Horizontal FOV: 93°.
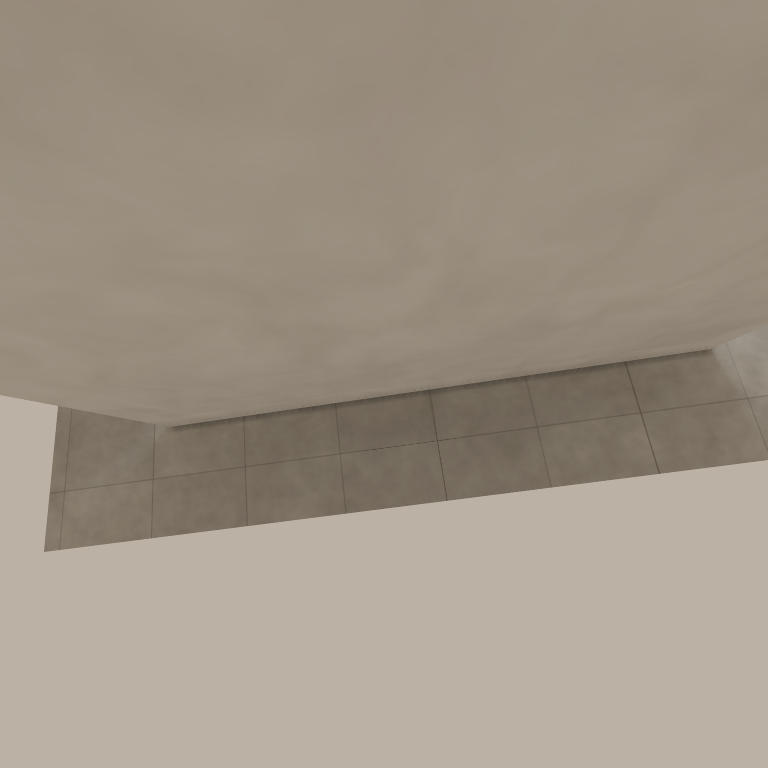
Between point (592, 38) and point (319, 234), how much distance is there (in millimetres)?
503

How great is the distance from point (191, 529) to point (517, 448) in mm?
2019

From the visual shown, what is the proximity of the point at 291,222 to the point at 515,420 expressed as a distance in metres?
1.85

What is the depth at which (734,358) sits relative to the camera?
2164mm

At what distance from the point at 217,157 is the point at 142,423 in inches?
92.91

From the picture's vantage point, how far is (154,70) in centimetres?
42.8

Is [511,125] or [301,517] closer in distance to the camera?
[511,125]

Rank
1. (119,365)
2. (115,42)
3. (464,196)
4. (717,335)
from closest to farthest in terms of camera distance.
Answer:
(115,42) < (464,196) < (119,365) < (717,335)

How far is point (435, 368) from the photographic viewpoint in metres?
1.83

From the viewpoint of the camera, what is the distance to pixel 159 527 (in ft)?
7.30

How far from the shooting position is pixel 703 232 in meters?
0.92

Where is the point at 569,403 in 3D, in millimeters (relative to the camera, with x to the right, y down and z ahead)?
(1114, 117, 2186)

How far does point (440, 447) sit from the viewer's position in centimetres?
219.1

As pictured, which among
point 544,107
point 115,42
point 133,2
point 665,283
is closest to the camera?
point 133,2

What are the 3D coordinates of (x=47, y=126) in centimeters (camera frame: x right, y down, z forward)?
(-43.8, -33.5, 47.3)

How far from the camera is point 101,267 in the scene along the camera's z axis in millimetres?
757

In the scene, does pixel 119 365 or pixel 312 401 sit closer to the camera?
pixel 119 365

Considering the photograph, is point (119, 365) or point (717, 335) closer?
point (119, 365)

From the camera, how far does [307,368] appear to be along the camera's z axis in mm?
1570

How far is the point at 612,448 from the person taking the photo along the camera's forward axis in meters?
2.10

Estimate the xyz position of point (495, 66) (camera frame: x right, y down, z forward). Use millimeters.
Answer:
(145, -412, 472)

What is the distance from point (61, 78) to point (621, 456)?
8.298 feet

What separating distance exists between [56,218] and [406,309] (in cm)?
81.2
